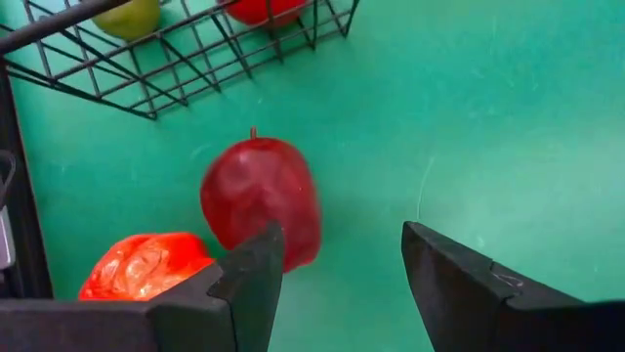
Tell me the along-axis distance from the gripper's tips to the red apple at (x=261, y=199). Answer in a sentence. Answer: Counting only the direction the gripper points, the red apple at (x=261, y=199) is ahead of the jaw tips by 1.9 in.
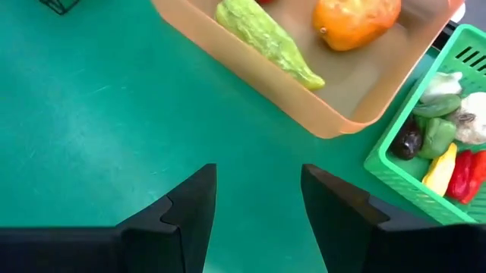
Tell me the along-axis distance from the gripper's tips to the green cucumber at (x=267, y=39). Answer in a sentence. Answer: Counting only the direction the gripper points, the green cucumber at (x=267, y=39) is ahead of the jaw tips by 5.1 in.
